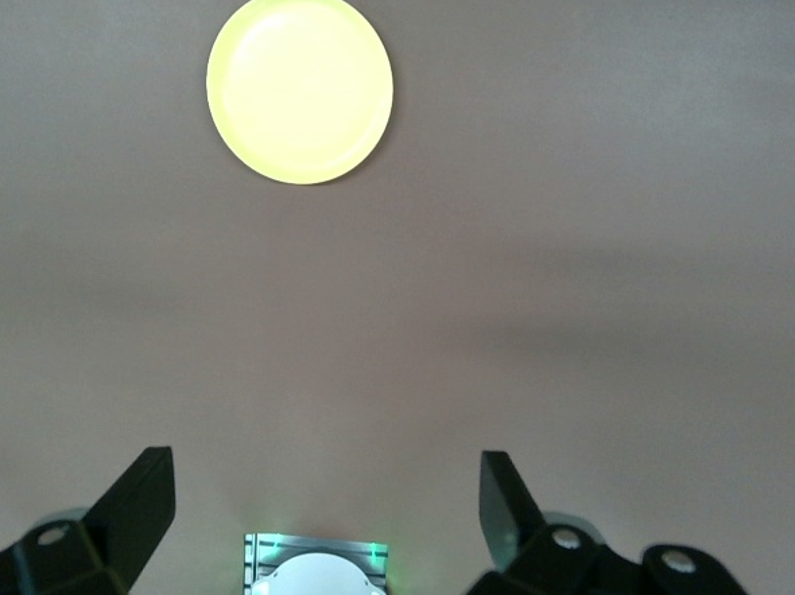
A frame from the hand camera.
Input: Where does the yellow plate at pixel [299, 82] sit, left or right, with respect to the gripper?
Output: From the hand's current position, the yellow plate is to the left.
Input: Would the yellow plate remain out ahead of the end effector after it moves 0.22 metres forward?
Output: yes
